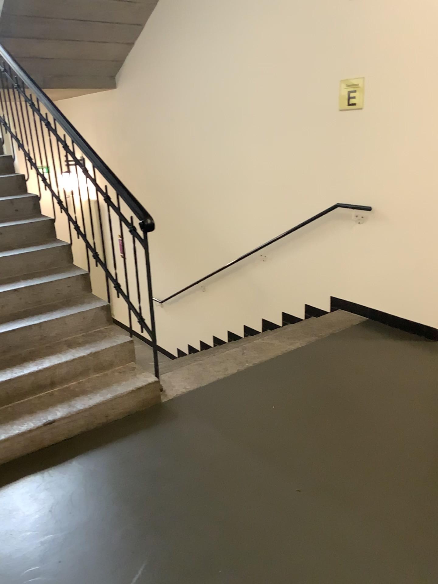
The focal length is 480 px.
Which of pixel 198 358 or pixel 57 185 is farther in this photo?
pixel 57 185

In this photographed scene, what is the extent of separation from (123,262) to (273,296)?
6.59 ft

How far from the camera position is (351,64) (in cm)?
351

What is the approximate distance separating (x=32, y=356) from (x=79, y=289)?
0.65 m

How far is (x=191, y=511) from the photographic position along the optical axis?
6.52ft

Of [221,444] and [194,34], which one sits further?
[194,34]

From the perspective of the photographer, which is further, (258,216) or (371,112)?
(258,216)

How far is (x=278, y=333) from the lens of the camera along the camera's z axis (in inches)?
147

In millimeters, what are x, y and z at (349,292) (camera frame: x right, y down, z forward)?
(1091, 53, 4031)

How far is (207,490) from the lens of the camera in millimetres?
2100

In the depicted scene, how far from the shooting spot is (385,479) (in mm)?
2123

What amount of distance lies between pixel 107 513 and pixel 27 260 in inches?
78.6

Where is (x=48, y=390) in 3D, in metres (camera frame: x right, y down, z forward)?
(-0.94, 0.58, 2.68)

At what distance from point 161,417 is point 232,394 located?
45 cm

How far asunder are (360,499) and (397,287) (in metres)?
1.97

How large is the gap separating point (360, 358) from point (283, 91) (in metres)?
2.34

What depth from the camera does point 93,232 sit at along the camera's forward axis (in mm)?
3332

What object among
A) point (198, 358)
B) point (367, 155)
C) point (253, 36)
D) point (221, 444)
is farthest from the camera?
point (253, 36)

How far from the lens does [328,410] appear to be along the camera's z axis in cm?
266

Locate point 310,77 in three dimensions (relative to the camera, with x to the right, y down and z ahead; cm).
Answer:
(73, -165, 385)

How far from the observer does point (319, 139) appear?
3910 mm

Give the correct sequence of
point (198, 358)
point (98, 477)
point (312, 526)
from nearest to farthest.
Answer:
point (312, 526) < point (98, 477) < point (198, 358)

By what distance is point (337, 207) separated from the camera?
3943 millimetres
